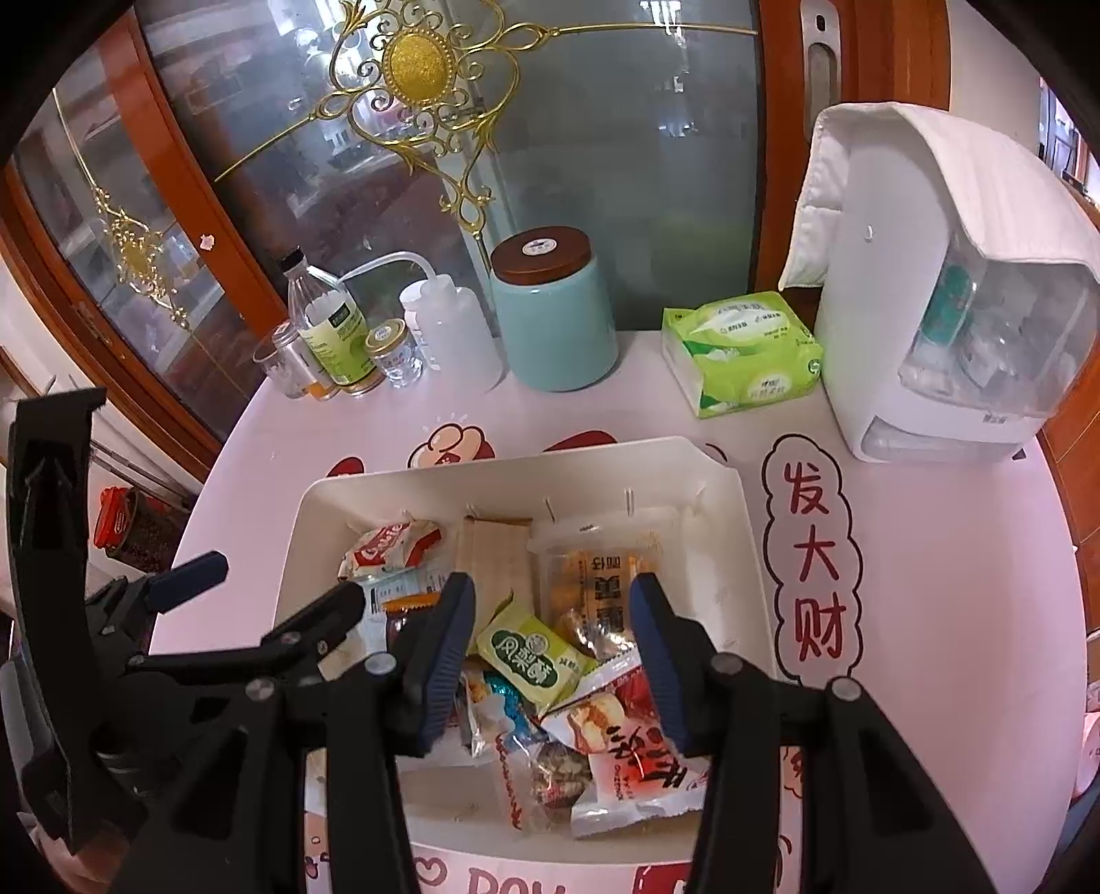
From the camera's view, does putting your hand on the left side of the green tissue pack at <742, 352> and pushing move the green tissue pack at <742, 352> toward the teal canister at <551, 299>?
No.
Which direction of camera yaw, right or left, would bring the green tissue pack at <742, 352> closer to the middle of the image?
Right.
